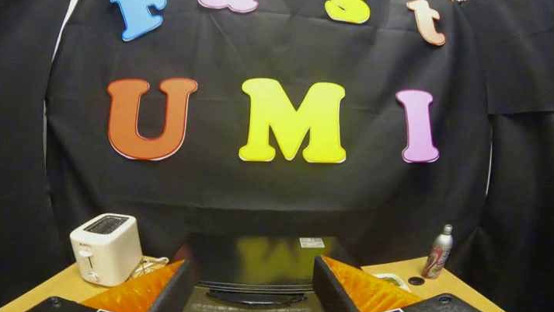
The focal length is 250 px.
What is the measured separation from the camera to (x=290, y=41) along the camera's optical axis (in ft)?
2.513

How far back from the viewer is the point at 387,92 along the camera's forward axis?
79.0 centimetres

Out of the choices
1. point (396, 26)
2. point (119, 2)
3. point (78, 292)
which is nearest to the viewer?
point (78, 292)

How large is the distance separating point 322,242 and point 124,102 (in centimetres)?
71.6

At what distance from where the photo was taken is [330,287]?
4.30 inches

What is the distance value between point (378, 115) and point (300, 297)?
686mm

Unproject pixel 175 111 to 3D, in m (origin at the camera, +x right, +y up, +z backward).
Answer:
(-0.307, 0.154, -0.699)

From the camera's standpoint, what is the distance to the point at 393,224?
0.764 meters

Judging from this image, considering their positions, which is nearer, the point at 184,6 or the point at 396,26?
the point at 184,6

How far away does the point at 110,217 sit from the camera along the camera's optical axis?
1.770 ft

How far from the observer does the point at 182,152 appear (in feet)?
2.317

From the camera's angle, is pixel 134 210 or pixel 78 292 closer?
pixel 78 292

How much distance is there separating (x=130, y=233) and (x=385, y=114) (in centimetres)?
86.3

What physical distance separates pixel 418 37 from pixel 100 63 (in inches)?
47.15

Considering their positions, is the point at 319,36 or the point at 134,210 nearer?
the point at 134,210

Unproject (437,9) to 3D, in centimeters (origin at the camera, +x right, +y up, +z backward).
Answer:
(76.1, 74.9, -76.1)

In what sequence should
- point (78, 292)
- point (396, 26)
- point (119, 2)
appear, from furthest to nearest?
point (396, 26), point (119, 2), point (78, 292)

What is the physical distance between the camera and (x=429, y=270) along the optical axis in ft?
1.670

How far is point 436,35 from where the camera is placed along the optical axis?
0.768 meters

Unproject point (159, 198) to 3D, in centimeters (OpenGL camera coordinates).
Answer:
(-35.7, -15.0, -69.0)

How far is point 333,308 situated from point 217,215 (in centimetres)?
66.3

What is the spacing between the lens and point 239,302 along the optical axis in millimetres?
262

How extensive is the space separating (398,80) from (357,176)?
0.425m
